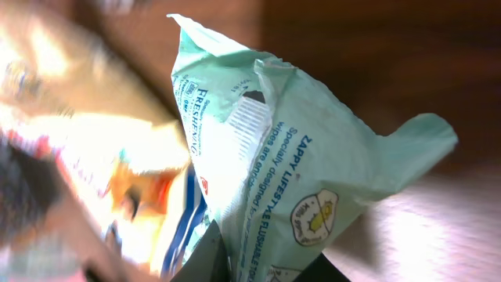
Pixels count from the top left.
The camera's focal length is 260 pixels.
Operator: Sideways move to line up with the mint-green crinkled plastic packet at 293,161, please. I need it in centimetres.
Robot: 1.3 right
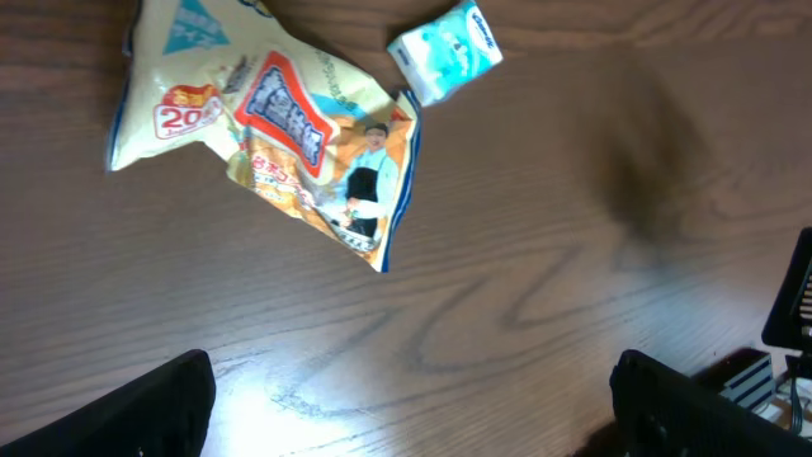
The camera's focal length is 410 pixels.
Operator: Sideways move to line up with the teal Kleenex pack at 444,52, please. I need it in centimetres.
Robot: 2.6 right
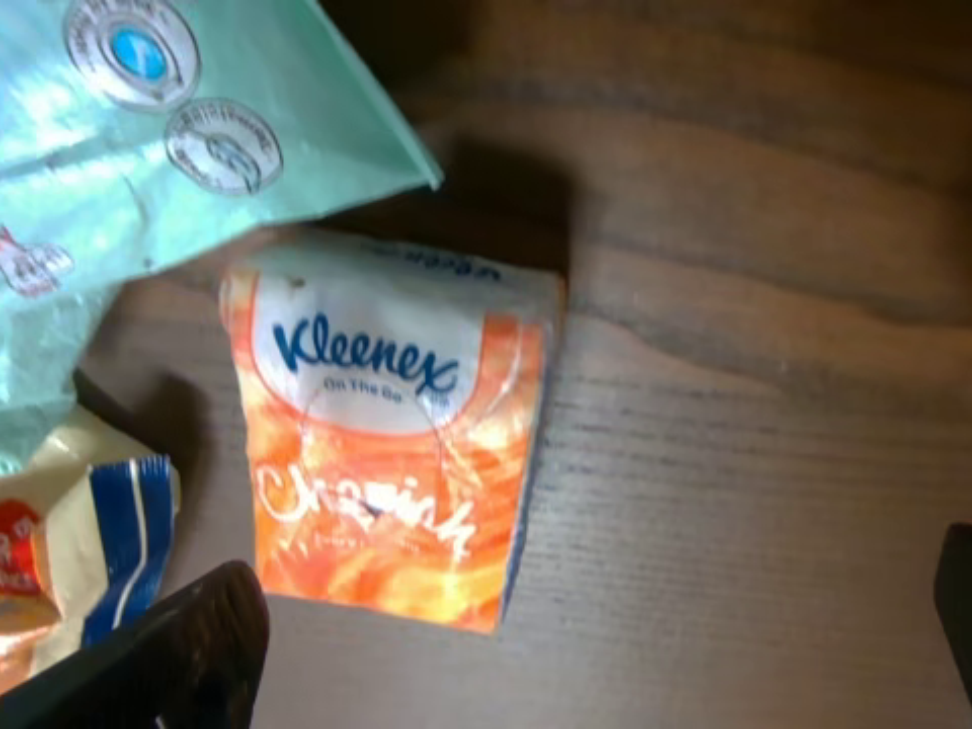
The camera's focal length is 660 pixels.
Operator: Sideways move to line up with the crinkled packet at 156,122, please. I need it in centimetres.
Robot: 5.6 left
